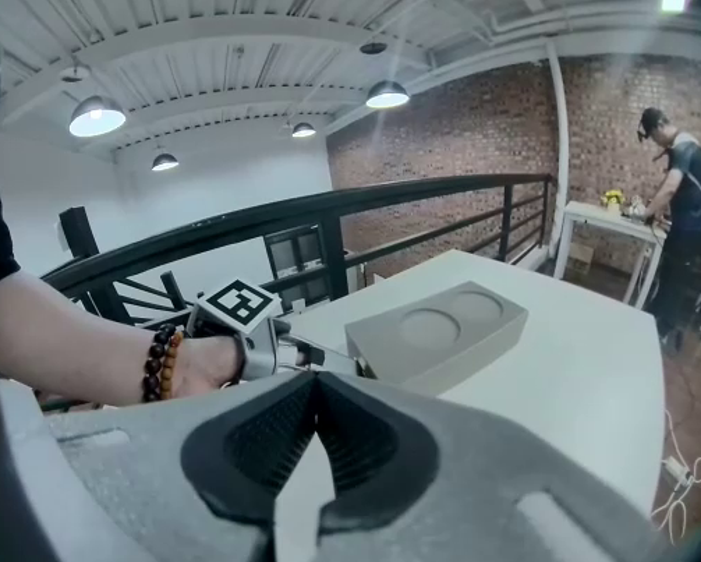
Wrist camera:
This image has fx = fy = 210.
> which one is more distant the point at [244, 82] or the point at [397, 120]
The point at [397, 120].
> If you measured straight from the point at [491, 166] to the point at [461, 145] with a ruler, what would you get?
Somewhere around 1.7 ft.
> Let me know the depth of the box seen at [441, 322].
0.9 ft.
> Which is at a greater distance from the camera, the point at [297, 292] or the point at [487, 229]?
That's the point at [297, 292].
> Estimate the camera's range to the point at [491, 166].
Looks like 7.9 ft.
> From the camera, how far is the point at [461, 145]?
Approximately 8.5 ft.
